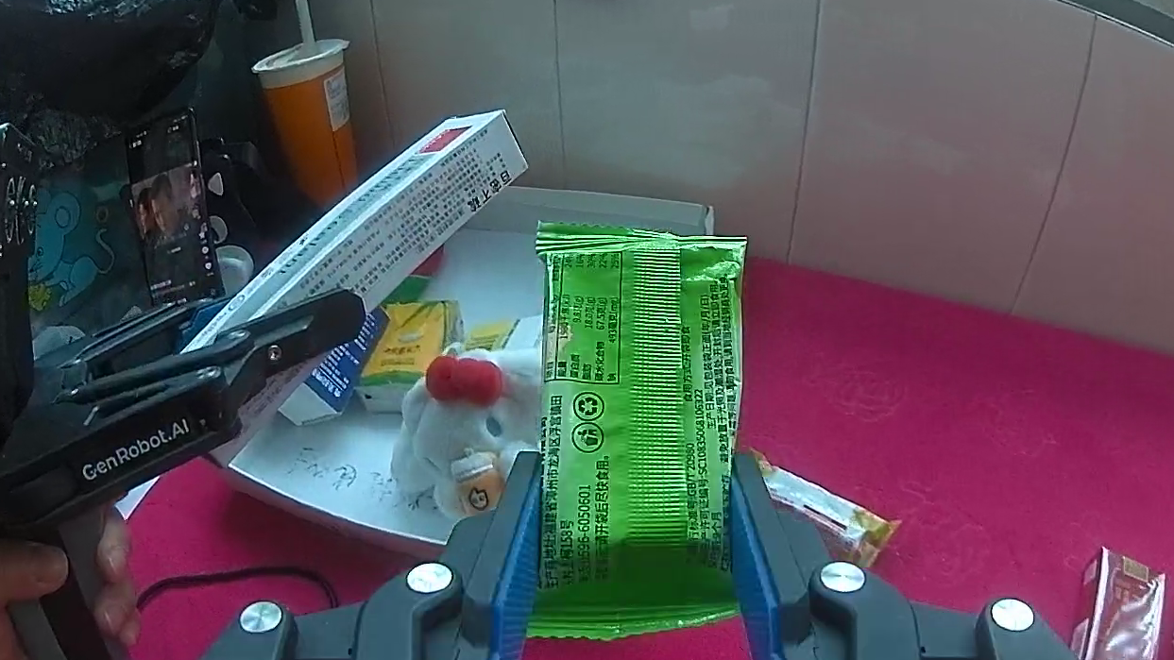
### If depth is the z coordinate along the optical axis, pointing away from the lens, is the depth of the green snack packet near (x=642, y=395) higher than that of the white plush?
no

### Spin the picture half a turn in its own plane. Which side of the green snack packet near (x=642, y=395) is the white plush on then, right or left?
right

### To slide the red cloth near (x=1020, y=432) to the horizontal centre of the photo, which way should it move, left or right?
left

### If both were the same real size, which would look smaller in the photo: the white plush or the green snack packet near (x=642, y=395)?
the white plush

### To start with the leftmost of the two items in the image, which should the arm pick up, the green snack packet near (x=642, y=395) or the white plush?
the white plush

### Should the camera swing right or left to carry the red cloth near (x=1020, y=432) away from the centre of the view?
left

